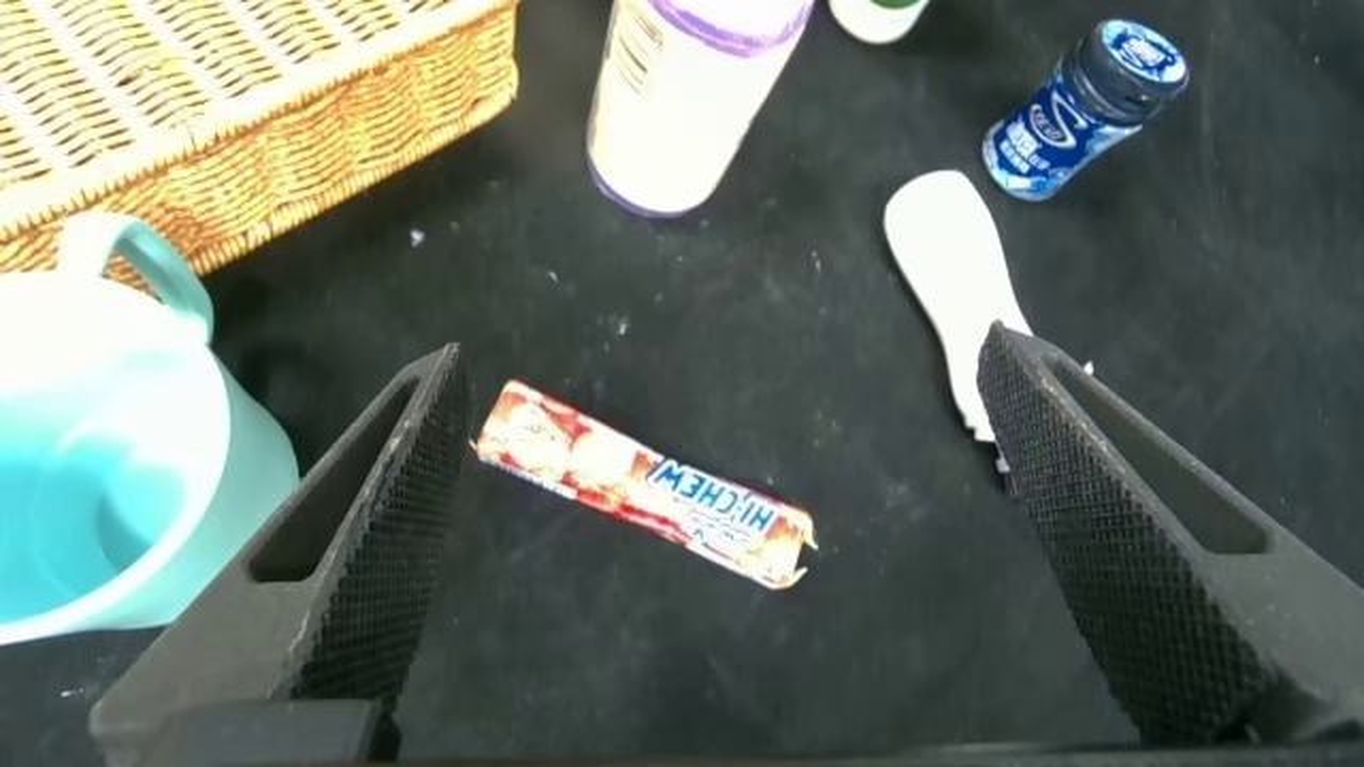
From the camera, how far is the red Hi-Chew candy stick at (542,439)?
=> 24.8 centimeters
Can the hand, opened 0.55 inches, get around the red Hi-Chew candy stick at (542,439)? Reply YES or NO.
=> NO
